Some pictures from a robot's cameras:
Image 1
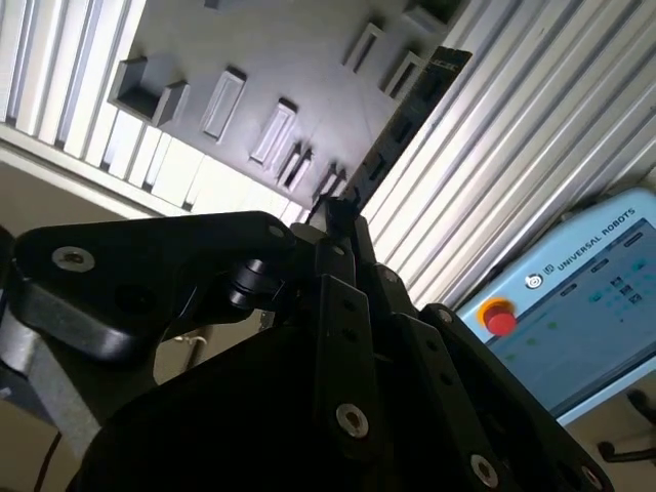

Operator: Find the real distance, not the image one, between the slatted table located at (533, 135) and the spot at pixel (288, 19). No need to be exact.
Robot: roughly 23 centimetres
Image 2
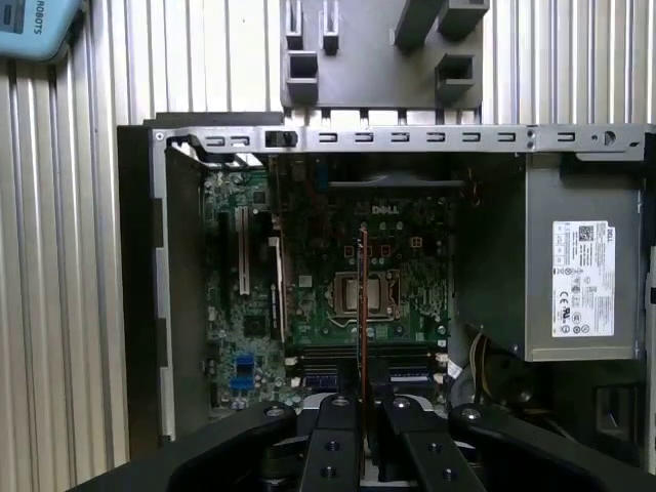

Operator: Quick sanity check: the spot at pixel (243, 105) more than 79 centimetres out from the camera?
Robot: No
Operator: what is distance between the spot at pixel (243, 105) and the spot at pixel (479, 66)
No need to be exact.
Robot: Estimated: 24 centimetres.
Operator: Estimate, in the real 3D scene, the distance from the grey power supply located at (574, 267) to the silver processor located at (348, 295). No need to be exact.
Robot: They're about 20 centimetres apart.
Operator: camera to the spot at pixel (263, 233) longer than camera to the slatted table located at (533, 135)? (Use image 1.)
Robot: No
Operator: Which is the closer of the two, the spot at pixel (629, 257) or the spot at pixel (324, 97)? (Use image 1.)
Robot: The spot at pixel (324, 97) sits closer.
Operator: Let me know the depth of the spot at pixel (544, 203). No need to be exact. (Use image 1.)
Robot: I'd estimate 39 centimetres.
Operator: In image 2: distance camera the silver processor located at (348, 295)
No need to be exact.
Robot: Approximately 41 centimetres.
